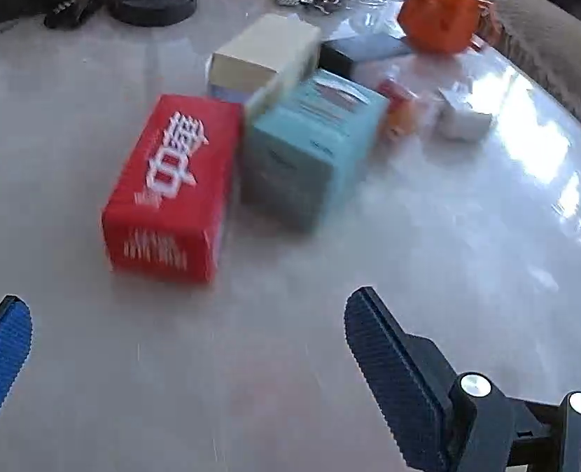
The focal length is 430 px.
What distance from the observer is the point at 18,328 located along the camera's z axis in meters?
0.092

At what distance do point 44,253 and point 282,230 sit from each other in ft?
0.401

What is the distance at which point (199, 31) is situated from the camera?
0.377 m

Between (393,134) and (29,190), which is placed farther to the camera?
(393,134)

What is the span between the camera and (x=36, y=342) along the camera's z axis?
0.510ft

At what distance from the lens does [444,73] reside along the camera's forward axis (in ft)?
1.336

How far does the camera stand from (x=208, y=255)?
0.585 feet

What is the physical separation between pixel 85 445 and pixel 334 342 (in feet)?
0.368

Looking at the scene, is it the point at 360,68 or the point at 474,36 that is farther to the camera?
the point at 474,36

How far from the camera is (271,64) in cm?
24.8

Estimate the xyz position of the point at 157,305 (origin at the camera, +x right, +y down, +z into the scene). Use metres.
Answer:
(-0.058, 0.032, 0.182)

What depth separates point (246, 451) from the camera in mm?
150

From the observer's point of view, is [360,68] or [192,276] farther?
[360,68]

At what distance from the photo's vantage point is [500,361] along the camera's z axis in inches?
7.72

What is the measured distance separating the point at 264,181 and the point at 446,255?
113mm

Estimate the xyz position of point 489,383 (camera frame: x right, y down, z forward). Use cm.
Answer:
(4.4, 3.1, 8.1)

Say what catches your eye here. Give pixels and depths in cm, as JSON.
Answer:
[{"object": "glossy marble table", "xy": [117, 468], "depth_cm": 13.3}]

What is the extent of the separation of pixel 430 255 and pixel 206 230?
0.131m
